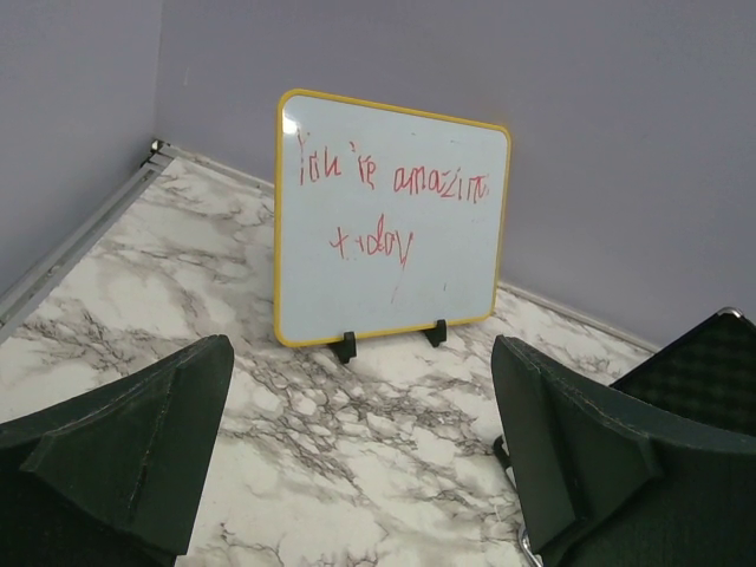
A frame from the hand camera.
Where is the marble at (360, 463) left-right relative to the gripper fingers, and how far? Answer in inches.
left: 0.6 in

Given the gripper's current pointing direction, how far ahead of the fingertips is the marble at (360, 463)? Answer in inches.
3.6 in

